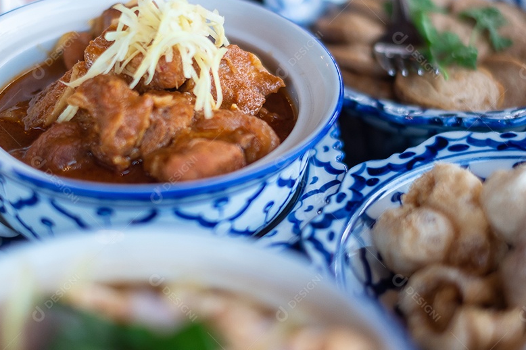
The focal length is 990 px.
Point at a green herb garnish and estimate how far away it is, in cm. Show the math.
Position in the image: (451, 40)
Endpoints: (385, 11), (510, 45)
Span in the image = √((510 - 385)² + (45 - 11)²) = 130 px
True span ≈ 6.0 cm
Distance = focal length × true span / span in the image = 990 × 6.0 / 130 = 45.7 cm
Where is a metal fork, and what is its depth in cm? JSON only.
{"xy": [399, 23], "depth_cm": 47.7}
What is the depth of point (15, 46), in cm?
39.2
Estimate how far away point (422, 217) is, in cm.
31.7
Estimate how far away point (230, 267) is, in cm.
27.6
